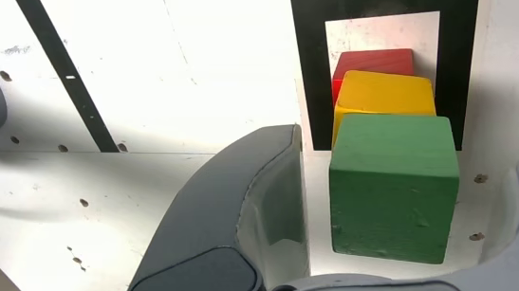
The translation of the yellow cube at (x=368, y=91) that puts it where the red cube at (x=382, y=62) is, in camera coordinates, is 1.5 centimeters to the right, 2.3 centimeters up and 3.6 centimeters forward.
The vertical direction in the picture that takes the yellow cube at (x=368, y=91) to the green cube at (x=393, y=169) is down.
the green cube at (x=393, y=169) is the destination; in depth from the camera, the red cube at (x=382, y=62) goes closer
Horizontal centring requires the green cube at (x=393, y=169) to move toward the left.
